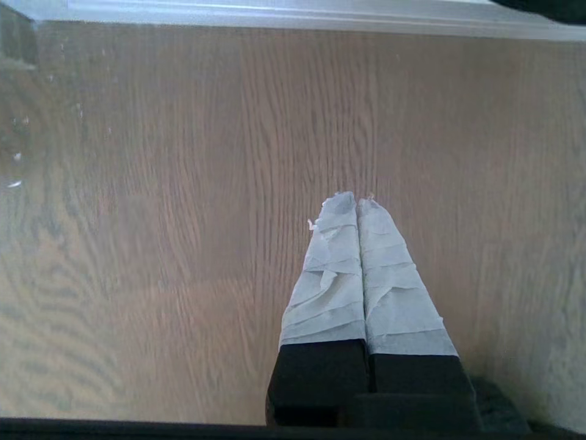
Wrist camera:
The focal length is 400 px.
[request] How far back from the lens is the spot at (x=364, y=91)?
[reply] 0.377 m
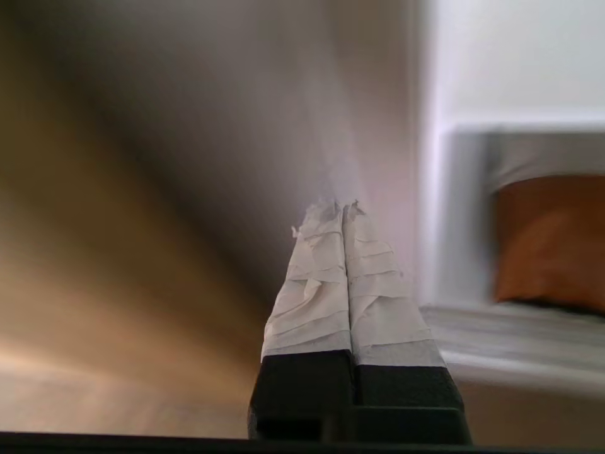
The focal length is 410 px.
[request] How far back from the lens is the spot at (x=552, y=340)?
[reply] 0.647 m
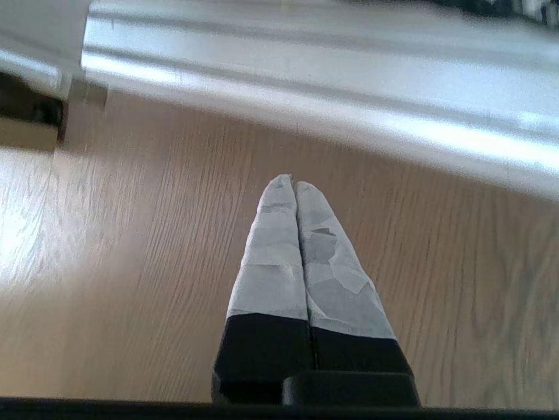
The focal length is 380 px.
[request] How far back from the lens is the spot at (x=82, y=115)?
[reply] 0.549 m
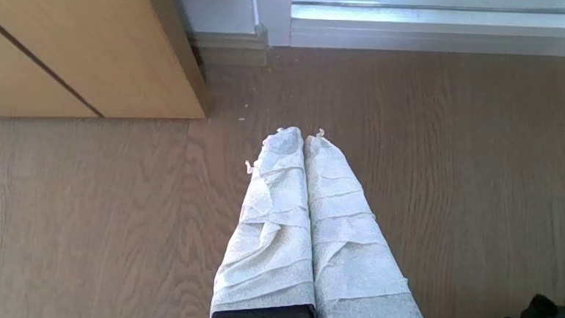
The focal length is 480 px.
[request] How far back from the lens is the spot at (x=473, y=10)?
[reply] 0.686 m
